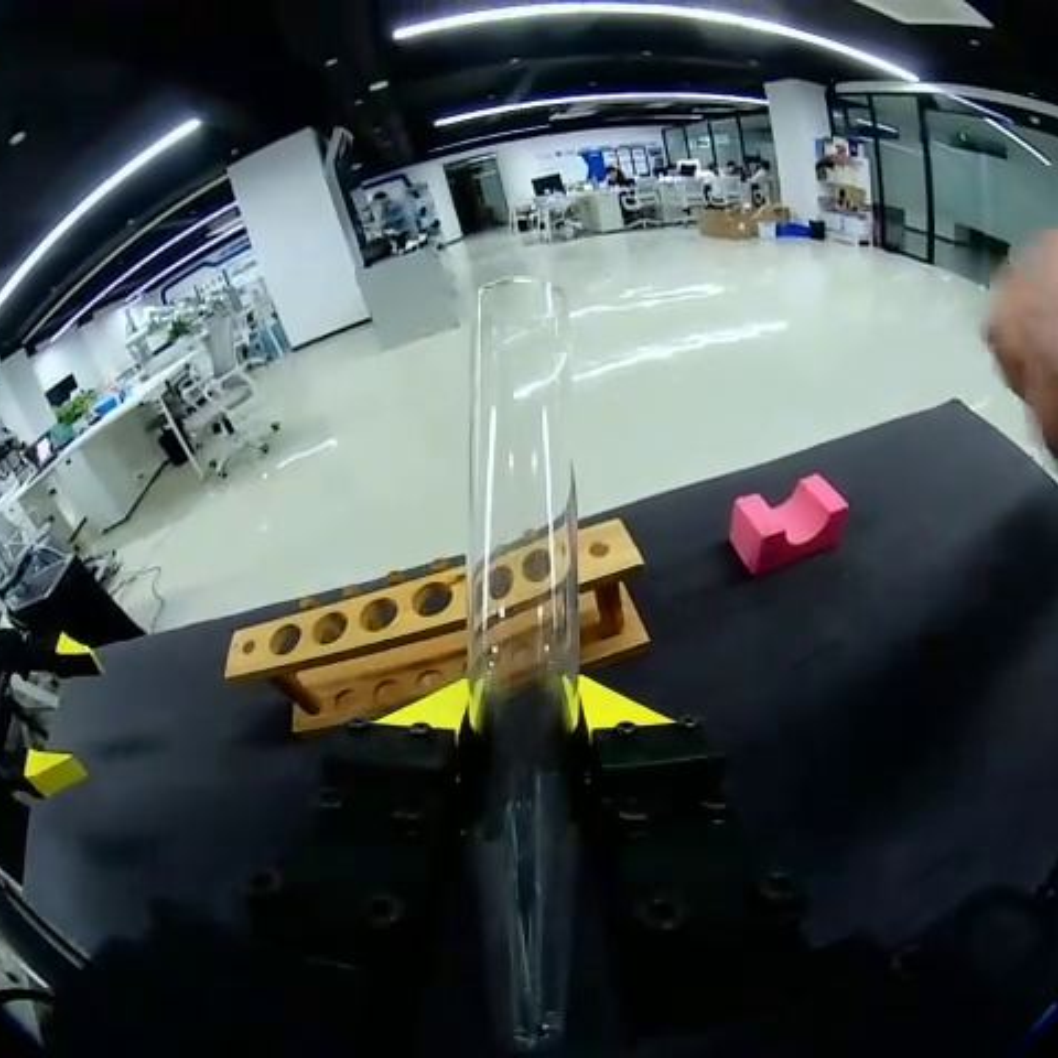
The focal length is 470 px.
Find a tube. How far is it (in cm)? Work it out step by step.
Position in the image: (525, 627)
Edges: (468, 664), (578, 664)
Size in the image = 578 − 468 = 110 px
True size ≈ 2.4 cm
Distance = focal length × true size ÷ size in the image = 470 × 2.4 ÷ 110 = 10.3 cm
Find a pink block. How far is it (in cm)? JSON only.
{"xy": [803, 527], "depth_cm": 29.0}
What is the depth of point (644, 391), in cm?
220.6
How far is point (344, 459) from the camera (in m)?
2.26
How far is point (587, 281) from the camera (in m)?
3.82
